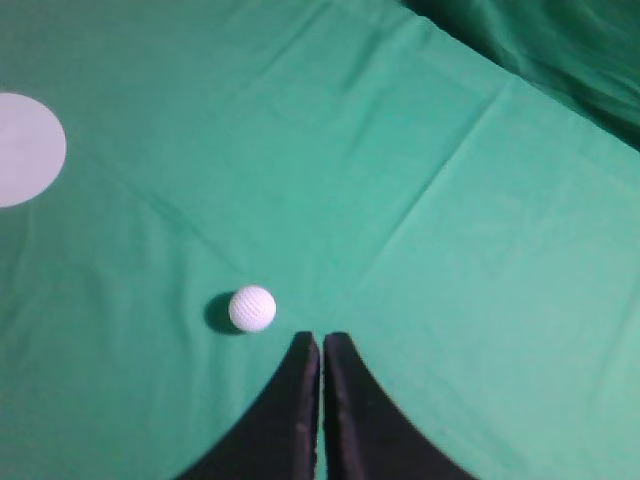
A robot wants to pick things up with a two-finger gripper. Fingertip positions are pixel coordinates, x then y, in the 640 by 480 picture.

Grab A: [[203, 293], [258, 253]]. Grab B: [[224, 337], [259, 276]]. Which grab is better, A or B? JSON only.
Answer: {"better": "B", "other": "misses"}

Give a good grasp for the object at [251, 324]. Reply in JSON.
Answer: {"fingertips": [[223, 330], [283, 295]]}

